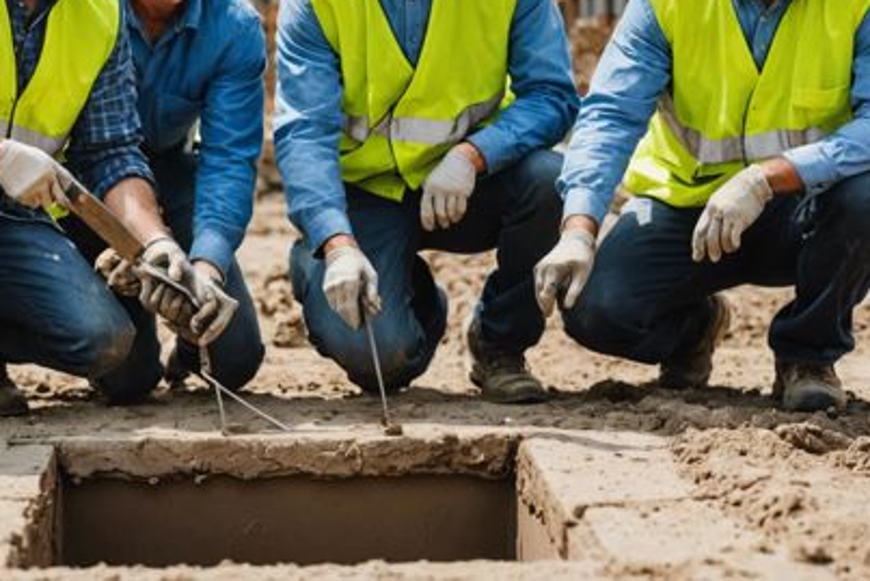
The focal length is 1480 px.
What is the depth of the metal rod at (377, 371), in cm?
382.5
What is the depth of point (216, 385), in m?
3.766
